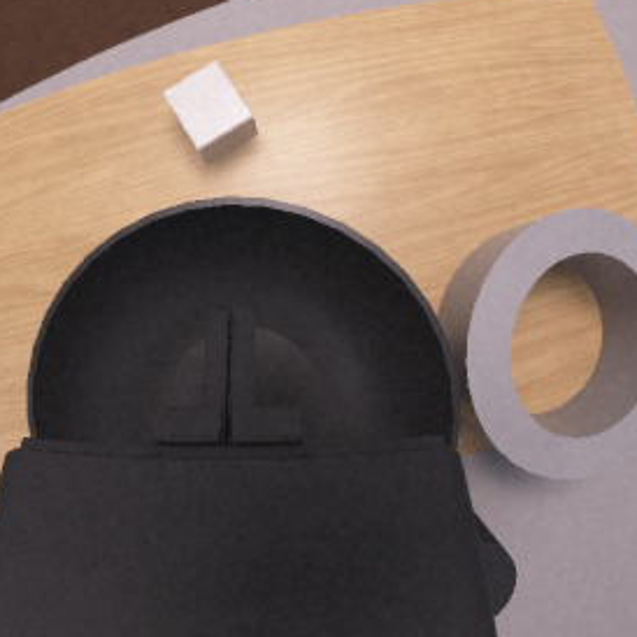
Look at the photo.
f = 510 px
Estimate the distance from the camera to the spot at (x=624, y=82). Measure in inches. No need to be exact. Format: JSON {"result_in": 9}
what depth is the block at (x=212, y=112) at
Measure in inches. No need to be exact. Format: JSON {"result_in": 8}
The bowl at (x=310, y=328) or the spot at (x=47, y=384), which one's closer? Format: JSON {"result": "spot at (x=47, y=384)"}
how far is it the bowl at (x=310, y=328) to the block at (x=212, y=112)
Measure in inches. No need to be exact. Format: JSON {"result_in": 4}
